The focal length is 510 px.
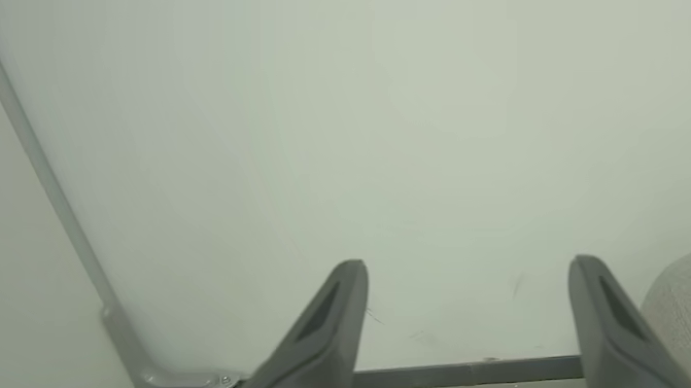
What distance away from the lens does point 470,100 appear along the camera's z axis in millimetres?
738

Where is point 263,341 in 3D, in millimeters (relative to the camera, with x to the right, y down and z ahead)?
(-162, 287, 1010)

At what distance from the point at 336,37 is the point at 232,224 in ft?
1.20

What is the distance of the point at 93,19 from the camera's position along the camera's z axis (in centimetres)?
90.1

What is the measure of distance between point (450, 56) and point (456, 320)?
43.0 centimetres

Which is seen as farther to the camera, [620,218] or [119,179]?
[119,179]

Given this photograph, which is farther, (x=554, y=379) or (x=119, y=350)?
(x=119, y=350)

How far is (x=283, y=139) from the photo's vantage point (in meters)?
0.86

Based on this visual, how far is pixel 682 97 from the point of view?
637 mm

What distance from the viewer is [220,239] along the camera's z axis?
958mm

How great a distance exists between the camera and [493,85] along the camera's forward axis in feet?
2.37

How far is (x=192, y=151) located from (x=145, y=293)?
32.8 cm

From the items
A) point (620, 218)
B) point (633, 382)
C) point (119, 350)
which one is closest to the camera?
point (633, 382)

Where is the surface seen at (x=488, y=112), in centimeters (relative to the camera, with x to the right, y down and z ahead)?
(20.3, -11.6, 73.4)

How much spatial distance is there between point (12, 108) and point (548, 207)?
0.91 meters

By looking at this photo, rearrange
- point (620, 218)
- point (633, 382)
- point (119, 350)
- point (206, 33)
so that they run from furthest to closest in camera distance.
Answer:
point (119, 350)
point (206, 33)
point (620, 218)
point (633, 382)

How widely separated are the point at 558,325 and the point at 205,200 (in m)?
0.64

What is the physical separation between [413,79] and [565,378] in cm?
57.1

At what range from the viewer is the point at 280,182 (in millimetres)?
883

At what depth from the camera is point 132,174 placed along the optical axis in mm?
973

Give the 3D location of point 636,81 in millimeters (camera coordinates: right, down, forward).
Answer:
(381, -152, 652)

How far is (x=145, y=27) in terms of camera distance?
874mm
